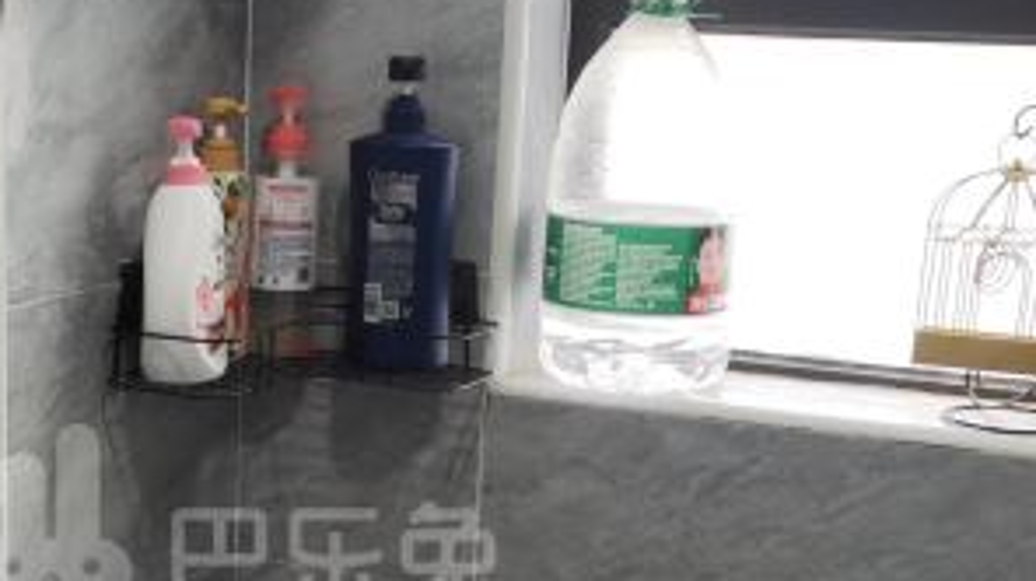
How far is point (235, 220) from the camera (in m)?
1.947
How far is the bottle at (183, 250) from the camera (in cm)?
186.4
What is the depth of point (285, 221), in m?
1.947
